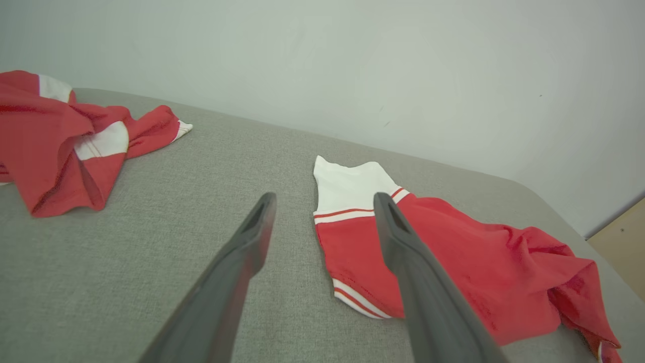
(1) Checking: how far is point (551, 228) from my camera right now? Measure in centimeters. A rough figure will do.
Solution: approximately 45 centimeters
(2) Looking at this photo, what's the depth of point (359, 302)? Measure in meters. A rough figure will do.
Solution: approximately 0.21 meters
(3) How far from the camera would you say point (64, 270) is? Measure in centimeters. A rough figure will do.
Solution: approximately 17 centimeters
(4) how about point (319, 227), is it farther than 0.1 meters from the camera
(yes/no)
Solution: yes
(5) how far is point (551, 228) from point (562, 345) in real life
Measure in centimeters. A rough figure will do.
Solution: approximately 27 centimeters
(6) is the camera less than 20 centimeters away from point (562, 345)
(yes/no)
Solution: no
